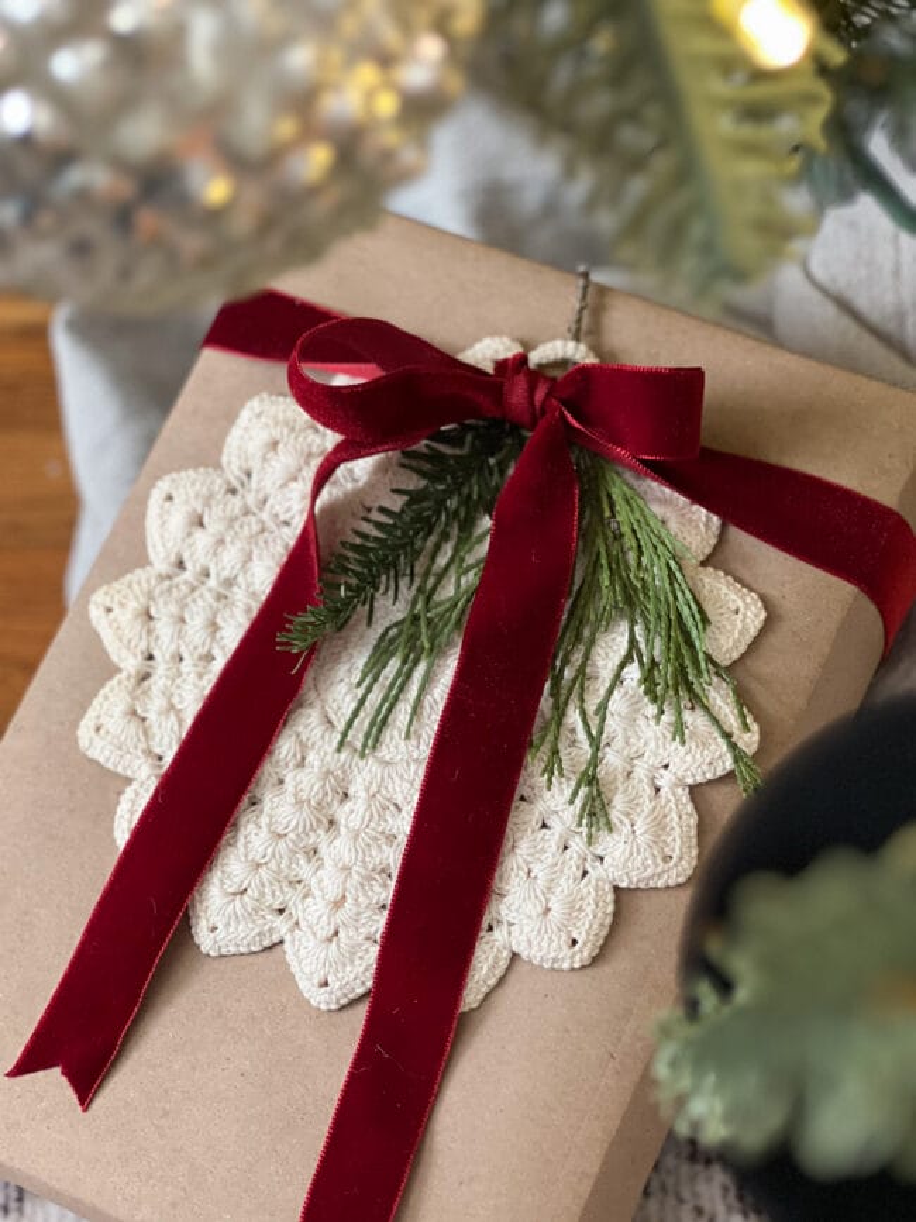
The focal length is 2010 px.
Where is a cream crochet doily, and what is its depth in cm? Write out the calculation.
Position in the image: (350, 798)
Opposite edges: (102, 589), (677, 883)
Span in pixels = sqrt((677 - 102)**2 + (883 - 589)**2) = 646 px
Actual span ~ 19.4 cm
Distance from the camera = focal length * actual span / span in pixels = 2010 * 19.4 / 646 = 60.4 cm
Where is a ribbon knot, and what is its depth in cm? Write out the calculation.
Position in the image: (523, 391)
Opposite edges: (513, 354), (533, 430)
Span in pixels = sqrt((533 - 513)**2 + (430 - 354)**2) = 79 px
Actual span ~ 2.4 cm
Distance from the camera = focal length * actual span / span in pixels = 2010 * 2.4 / 79 = 61.1 cm
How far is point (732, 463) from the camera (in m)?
0.623
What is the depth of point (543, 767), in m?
0.596
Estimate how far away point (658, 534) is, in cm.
60.8
